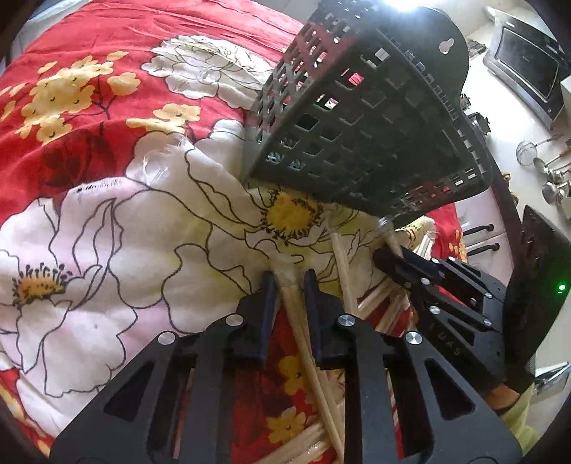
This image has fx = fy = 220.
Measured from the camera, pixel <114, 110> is 8.6 cm away.
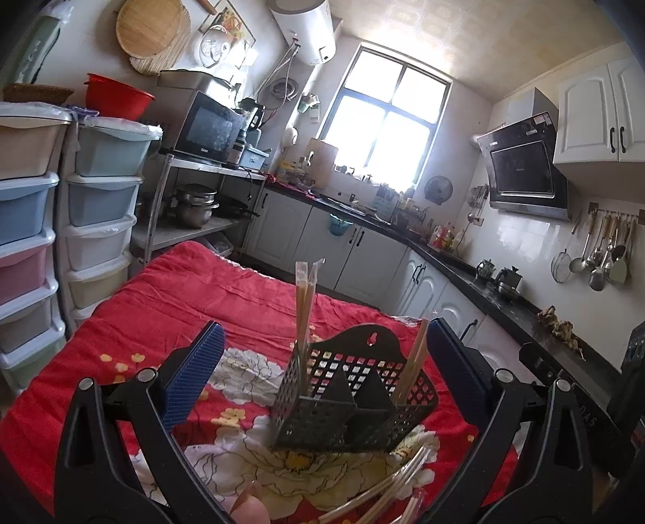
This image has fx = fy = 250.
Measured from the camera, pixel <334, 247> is 197.0 cm away.
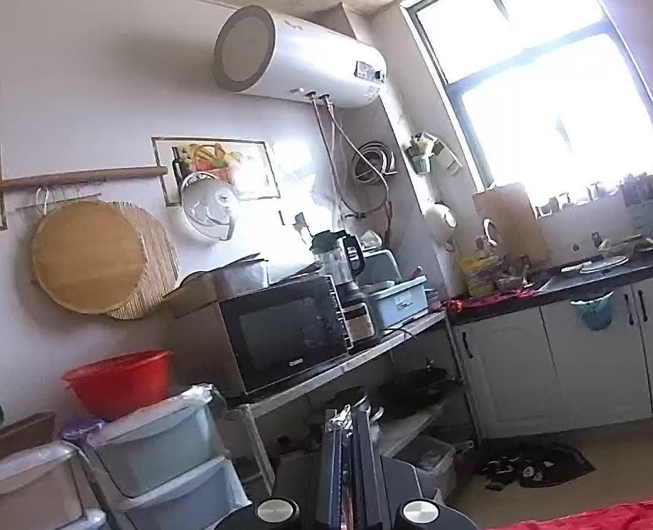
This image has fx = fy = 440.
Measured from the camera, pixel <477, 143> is 240.0 cm away.
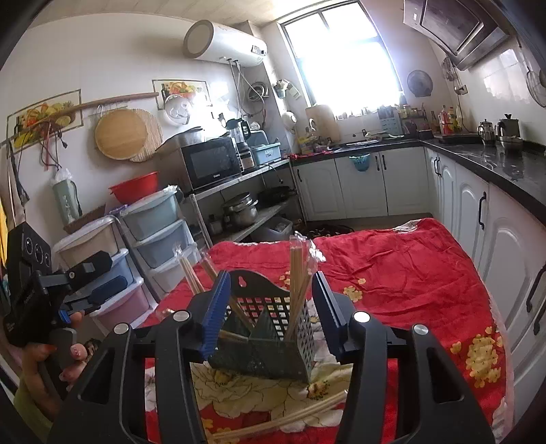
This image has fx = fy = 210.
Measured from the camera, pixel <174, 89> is 131.7 cm away.
